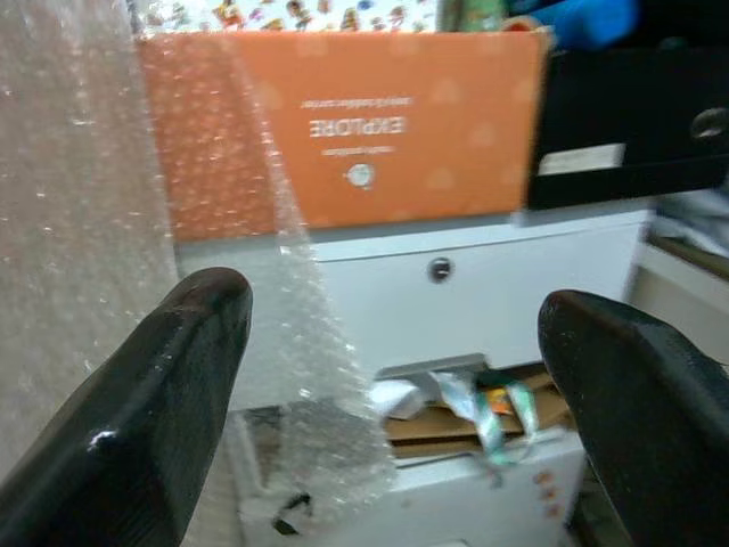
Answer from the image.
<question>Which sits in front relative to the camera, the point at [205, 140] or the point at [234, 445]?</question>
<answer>The point at [205, 140] is closest.</answer>
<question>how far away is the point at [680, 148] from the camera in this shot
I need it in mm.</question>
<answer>399 millimeters from the camera.</answer>
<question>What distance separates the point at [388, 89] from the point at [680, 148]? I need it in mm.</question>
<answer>Somewhere around 265 millimeters.</answer>
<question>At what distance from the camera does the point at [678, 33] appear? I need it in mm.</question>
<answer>Roughly 355 millimeters.</answer>
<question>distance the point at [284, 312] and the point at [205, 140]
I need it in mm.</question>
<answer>Looks like 142 millimeters.</answer>
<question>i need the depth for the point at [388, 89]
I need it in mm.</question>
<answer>About 328 millimeters from the camera.</answer>
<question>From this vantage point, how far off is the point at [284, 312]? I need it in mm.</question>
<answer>That's 370 millimeters.</answer>
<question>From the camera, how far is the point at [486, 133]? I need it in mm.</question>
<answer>Approximately 360 millimeters.</answer>
